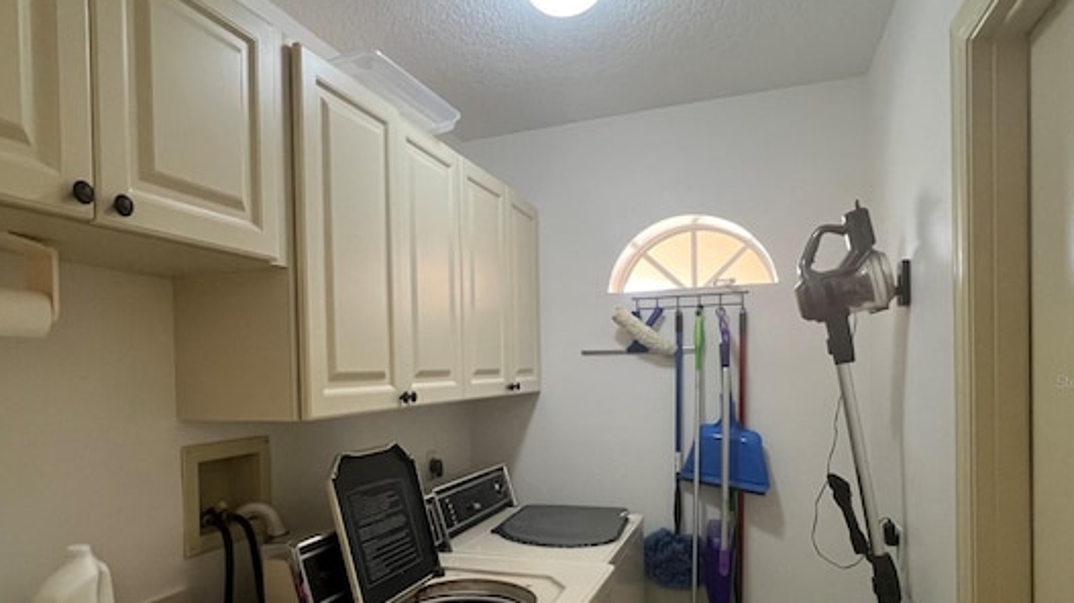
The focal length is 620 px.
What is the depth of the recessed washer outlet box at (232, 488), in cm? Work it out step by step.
Edges: (214, 441), (214, 549)
Actual size ≈ 27.7 cm
Size in the image = 549 - 441 = 108 px
Depth = focal length * actual size / size in the image = 620 * 27.7 / 108 = 159.0 cm
